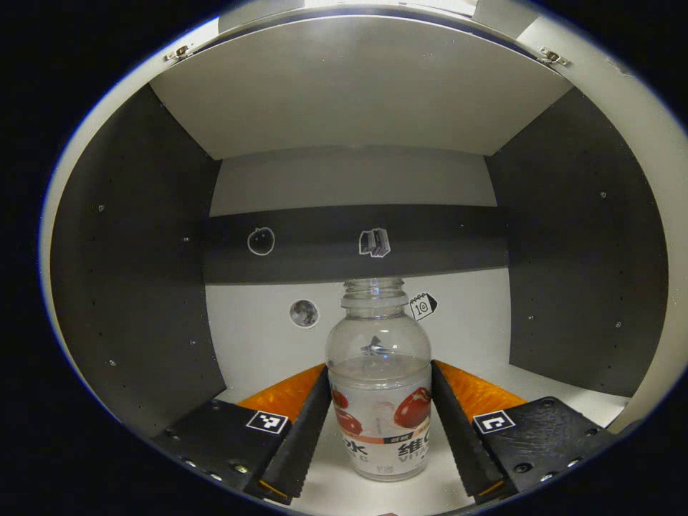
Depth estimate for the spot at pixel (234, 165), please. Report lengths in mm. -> 348 millimetres
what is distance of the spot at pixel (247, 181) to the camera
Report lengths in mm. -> 344 millimetres
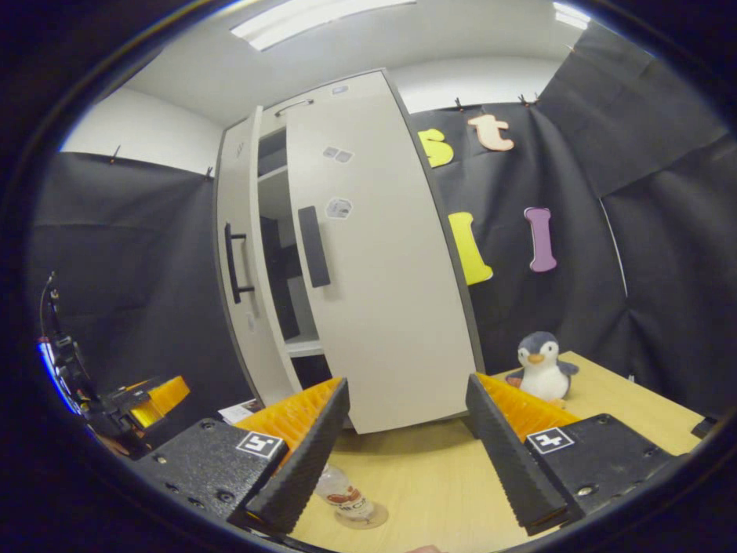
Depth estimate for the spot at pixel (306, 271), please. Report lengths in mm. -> 419 millimetres
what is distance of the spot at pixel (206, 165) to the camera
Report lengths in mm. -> 1056 millimetres
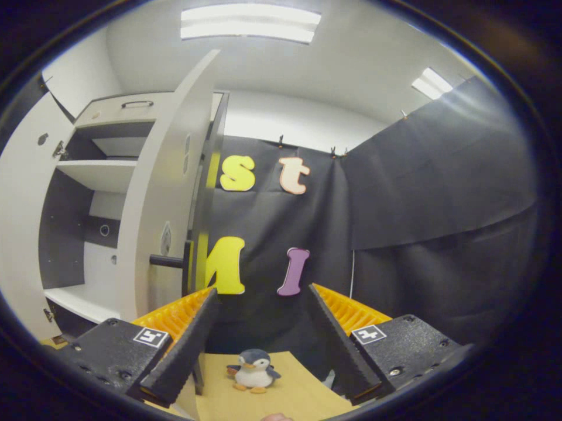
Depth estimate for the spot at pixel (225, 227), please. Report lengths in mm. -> 832 millimetres
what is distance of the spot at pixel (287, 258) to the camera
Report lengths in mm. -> 899 millimetres
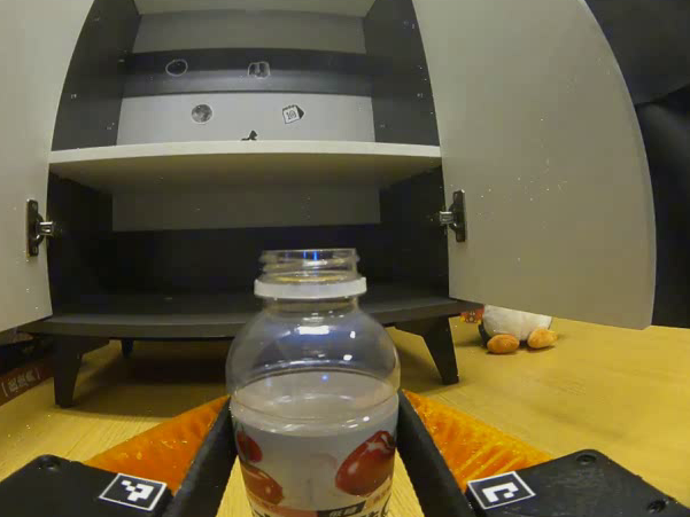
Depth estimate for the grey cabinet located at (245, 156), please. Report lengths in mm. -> 393 millimetres
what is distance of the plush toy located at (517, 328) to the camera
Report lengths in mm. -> 588 millimetres
